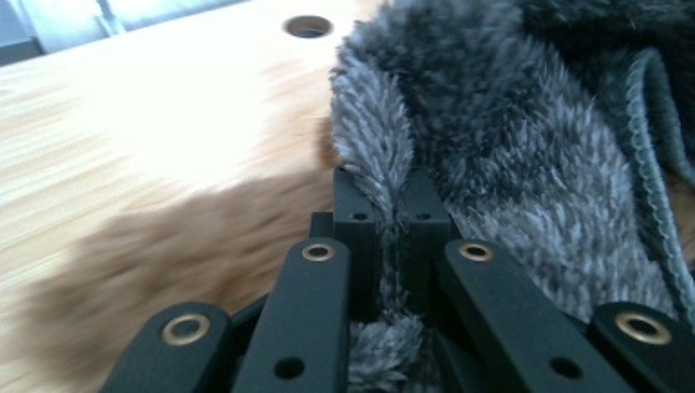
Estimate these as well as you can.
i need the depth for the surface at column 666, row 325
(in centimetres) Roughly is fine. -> ~6 centimetres.
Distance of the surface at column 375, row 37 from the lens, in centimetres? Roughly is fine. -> ~12 centimetres.
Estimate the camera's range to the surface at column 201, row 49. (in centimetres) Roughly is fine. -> ~36 centimetres.
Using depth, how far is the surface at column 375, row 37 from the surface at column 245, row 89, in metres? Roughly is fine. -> ~0.23 metres.
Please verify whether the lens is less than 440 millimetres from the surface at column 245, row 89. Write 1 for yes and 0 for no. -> 1
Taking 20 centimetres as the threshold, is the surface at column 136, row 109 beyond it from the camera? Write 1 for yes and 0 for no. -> 1
